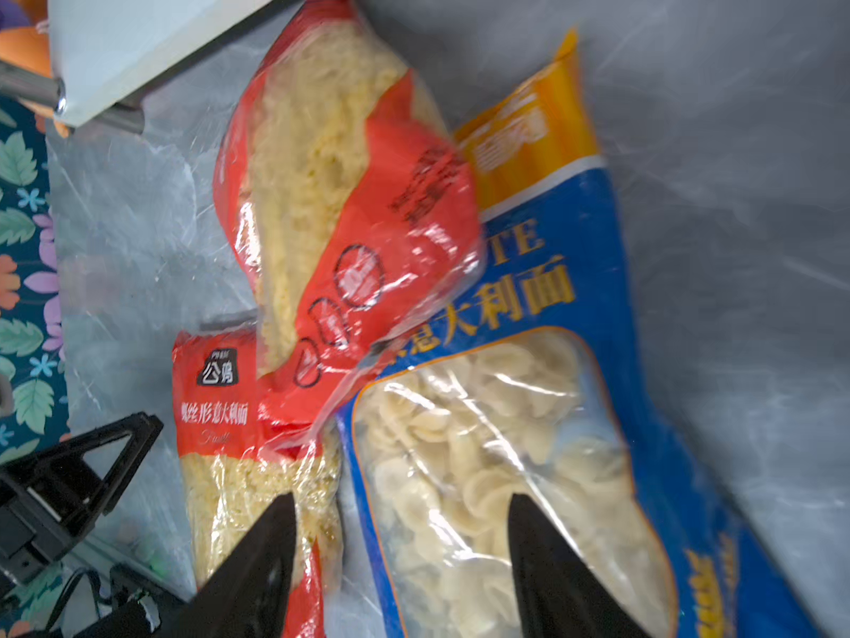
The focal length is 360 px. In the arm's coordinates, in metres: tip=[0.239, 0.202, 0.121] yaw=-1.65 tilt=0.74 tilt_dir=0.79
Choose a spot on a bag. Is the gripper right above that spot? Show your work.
Bag: at (508, 406)
Going straight down, the gripper lands at: (394, 511)
Gap right in the picture ≈ 0.014 m
Gap up in the picture ≈ 0.016 m
Picture right, in the arm's axes = (cos(yaw), sin(yaw)) = (cos(-1.65), sin(-1.65)) = (-0.079, -0.997)
Picture up, in the arm's axes = (-sin(yaw), cos(yaw)) = (0.997, -0.079)
Move = gap right × picture right + gap up × picture up = 0.014 × (-0.079, -0.997) + 0.016 × (0.997, -0.079) = (0.015, -0.015) m
New position = tip + move = (0.239, 0.202) + (0.015, -0.015) = (0.254, 0.187) m
Length of the move = √(0.015² + (-0.015)²) = 0.021 m
Lined up (within 0.02 m)? 0.021 ≥ 0.02, so no
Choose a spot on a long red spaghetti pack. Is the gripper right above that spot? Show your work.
Long red spaghetti pack: at (345, 187)
Going straight down, the gripper lands at: (394, 511)
Gap right in the picture ≈ -0.039 m
Gap up in the picture ≈ 0.093 m
Picture right, in the arm's axes = (cos(yaw), sin(yaw)) = (cos(-1.65), sin(-1.65)) = (-0.079, -0.997)
Picture up, in the arm's axes = (-sin(yaw), cos(yaw)) = (0.997, -0.079)
Move = gap right × picture right + gap up × picture up = -0.039 × (-0.079, -0.997) + 0.093 × (0.997, -0.079) = (0.096, 0.032) m
New position = tip + move = (0.239, 0.202) + (0.096, 0.032) = (0.335, 0.234) m
Length of the move = √(0.096² + 0.032²) = 0.101 m
Lined up (within 0.02 m)? 0.101 ≥ 0.02, so no
